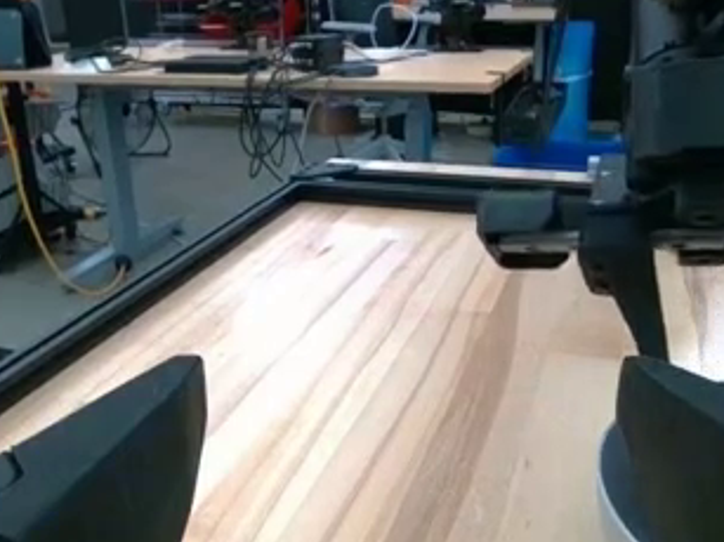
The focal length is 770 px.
From the viewpoint of this photo, the spot at (402, 448) is 0.4 m away.
The spot at (524, 109) has a depth from the camera of 2.6 m.
In the depth comparison of the spot at (680, 74) and the spot at (571, 41), the closer one is the spot at (680, 74).
The range from the camera to the spot at (527, 22) is 3.2 m.
